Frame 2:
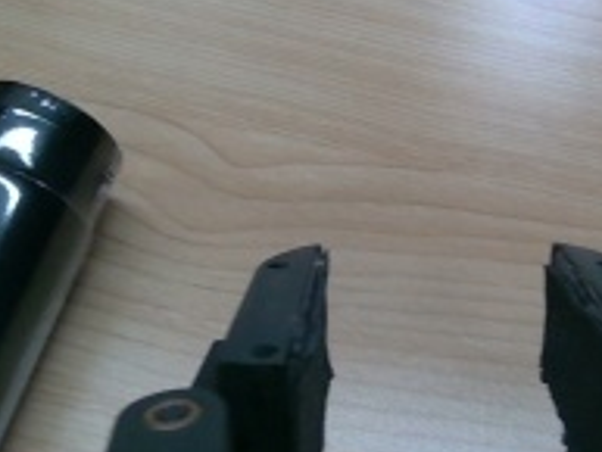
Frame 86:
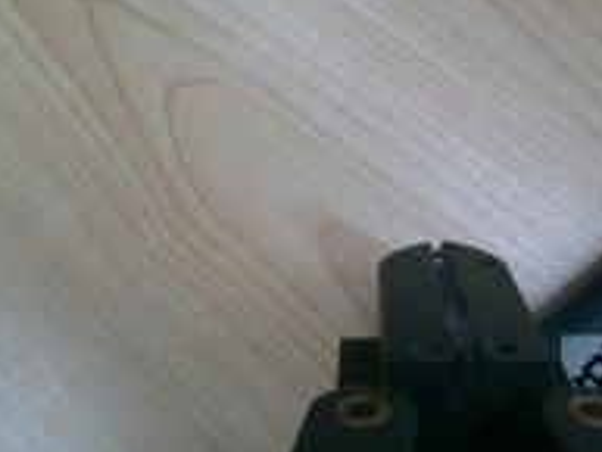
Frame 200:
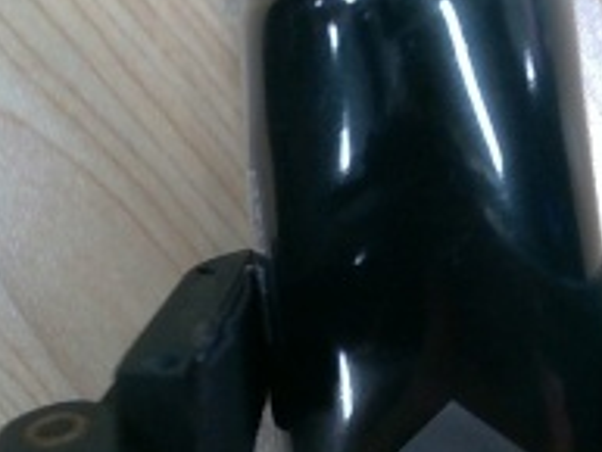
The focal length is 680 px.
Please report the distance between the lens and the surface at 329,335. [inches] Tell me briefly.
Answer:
Somewhere near 3.0 inches.
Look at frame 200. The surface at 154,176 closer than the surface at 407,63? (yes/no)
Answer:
No
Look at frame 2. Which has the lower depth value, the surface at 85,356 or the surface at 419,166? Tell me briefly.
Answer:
the surface at 85,356
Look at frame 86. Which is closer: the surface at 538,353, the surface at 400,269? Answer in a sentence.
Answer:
I'd say the surface at 538,353.
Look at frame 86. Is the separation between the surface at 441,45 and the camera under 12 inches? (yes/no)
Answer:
Yes
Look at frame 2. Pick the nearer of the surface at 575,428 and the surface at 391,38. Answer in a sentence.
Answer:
The surface at 575,428 is closer to the camera.
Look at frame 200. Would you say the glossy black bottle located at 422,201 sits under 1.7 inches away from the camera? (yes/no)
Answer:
No
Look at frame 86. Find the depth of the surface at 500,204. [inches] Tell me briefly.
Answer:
Around 4.9 inches.
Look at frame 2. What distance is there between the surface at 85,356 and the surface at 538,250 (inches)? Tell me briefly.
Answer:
About 4.7 inches.
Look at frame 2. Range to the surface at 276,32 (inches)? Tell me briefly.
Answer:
9.3 inches.
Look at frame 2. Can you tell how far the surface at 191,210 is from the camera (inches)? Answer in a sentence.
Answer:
I'd say 7.6 inches.
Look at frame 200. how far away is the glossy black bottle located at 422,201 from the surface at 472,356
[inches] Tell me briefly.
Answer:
0.7 inches or so.
